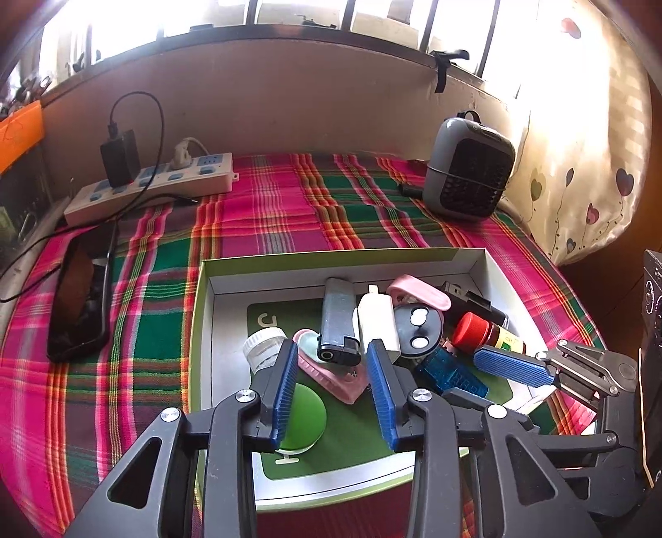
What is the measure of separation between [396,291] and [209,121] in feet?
1.155

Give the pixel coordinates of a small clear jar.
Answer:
(263, 350)

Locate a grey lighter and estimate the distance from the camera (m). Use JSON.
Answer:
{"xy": [337, 321], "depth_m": 0.143}

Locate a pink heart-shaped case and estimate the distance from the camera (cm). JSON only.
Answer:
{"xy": [331, 375], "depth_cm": 12.9}

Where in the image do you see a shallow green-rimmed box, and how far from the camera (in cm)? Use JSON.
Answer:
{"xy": [199, 315], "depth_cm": 13.2}

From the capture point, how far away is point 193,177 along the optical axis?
0.814ft

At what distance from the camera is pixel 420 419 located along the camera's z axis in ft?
0.230

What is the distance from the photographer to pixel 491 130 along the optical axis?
0.747 feet

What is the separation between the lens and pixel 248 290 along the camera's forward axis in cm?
17.6

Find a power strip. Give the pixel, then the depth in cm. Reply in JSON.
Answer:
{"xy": [157, 186], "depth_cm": 23.3}

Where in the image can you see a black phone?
(77, 294)

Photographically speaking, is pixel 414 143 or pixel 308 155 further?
pixel 414 143

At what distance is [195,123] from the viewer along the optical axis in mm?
287

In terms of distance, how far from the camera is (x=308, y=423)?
0.330ft

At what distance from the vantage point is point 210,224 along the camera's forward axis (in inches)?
8.96

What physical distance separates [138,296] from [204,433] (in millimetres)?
155

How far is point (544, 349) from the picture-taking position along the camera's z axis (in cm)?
14.4

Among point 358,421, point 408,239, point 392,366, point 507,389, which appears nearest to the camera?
point 392,366

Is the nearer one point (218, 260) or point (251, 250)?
point (218, 260)

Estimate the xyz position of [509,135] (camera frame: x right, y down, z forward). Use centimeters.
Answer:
(39.0, -31.7, 38.6)

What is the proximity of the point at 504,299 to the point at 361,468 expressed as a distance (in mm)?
181

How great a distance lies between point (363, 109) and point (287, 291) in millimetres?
337

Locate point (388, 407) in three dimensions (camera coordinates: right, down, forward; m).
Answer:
(0.019, 0.041, 0.074)
